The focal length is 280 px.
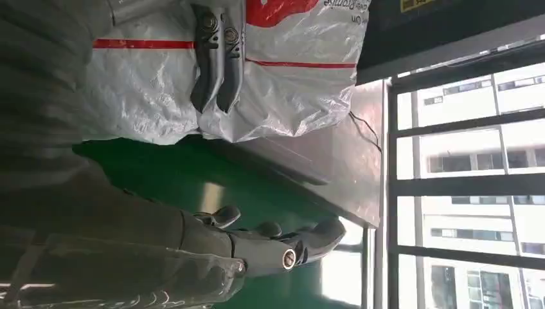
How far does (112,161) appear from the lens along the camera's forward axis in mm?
241

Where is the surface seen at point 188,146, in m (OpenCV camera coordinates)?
(-0.093, -0.011, 0.307)

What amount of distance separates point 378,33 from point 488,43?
0.128 m

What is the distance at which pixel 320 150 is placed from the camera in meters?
0.416

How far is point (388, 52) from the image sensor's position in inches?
14.46

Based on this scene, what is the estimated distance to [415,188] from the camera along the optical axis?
2.663 m

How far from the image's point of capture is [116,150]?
9.63 inches

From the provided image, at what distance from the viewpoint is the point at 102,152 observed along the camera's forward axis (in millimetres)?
236

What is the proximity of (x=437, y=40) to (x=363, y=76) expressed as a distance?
0.101 metres

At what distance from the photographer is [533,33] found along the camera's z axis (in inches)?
11.40

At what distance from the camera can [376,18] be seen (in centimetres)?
38.9

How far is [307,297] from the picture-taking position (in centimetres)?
46.1

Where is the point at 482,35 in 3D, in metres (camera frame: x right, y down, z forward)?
(0.229, -0.132, 0.300)

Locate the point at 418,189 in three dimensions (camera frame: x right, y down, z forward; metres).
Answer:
(1.393, 0.315, 2.642)
